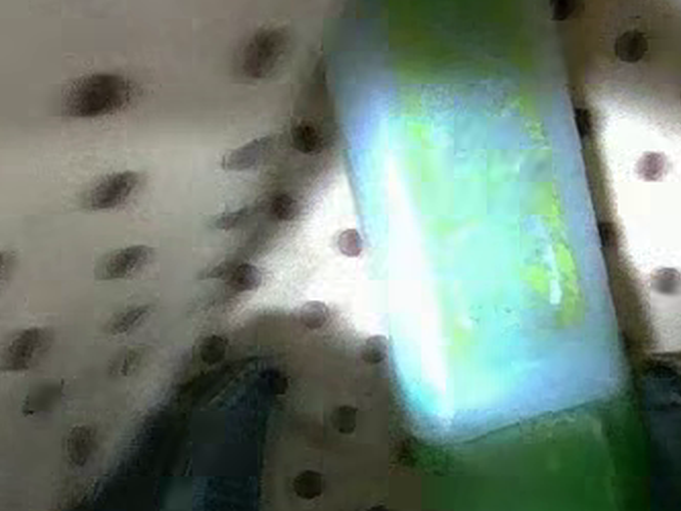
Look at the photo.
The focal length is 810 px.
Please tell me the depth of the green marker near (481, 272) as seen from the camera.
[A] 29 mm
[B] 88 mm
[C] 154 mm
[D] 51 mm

B

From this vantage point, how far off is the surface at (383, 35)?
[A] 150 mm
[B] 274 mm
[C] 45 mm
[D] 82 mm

D

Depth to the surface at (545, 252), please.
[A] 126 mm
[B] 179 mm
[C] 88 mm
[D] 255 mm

C

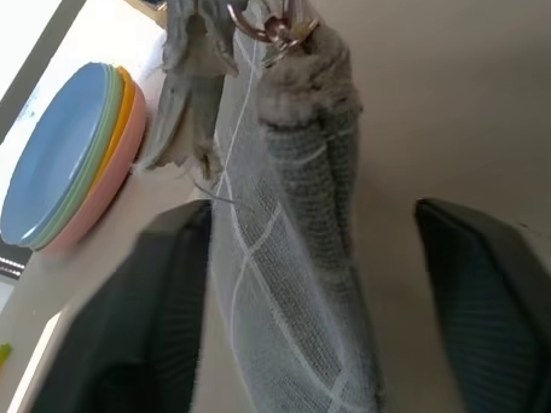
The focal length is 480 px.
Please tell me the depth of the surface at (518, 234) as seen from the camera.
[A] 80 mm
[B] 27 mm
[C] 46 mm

A

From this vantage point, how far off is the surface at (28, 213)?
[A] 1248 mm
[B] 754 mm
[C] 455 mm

C

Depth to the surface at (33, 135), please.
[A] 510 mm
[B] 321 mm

A

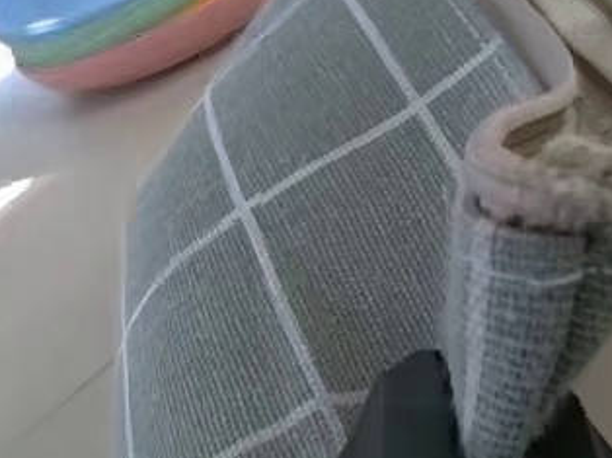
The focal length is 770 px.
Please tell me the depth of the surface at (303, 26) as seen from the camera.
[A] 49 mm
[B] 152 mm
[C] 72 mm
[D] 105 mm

B

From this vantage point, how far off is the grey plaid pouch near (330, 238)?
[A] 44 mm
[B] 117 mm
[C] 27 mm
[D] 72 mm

B

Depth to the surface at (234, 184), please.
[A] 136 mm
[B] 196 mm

A

